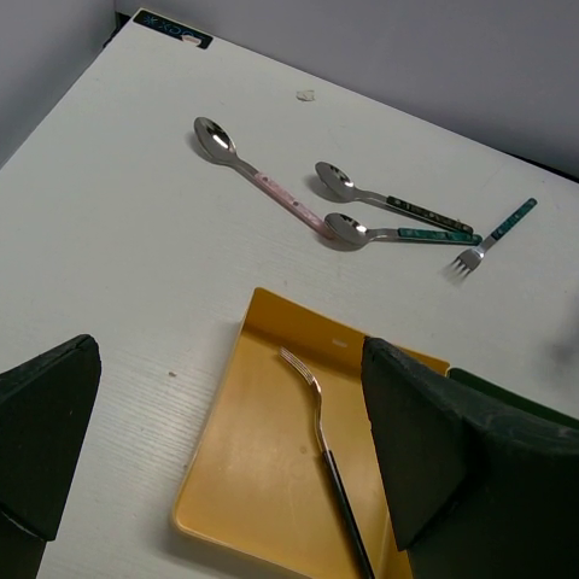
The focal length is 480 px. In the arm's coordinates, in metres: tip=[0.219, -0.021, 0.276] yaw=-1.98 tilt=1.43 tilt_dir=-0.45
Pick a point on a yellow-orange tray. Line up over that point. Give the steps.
Yellow-orange tray: pixel (256, 495)
Where the gripper would land: (160, 485)
Error right in the image ~ 0.077 m
Error up in the image ~ -0.005 m
Image right, in the arm's axes = (cos(yaw), sin(yaw)) = (cos(-1.98), sin(-1.98)) = (-0.398, -0.917)
Image up, in the arm's axes = (-sin(yaw), cos(yaw)) = (0.917, -0.398)
Move = error right * image right + error up * image up = 0.077 * (-0.398, -0.917) + (-0.005) * (0.917, -0.398) = (-0.035, -0.069) m
Target = tip + move = (0.219, -0.021) + (-0.035, -0.069) = (0.184, -0.090) m
Length of the move = sqrt((-0.035)**2 + (-0.069)**2) = 0.077 m
Lined up before moving (within 0.02 m)? 0.077 >= 0.02, so no
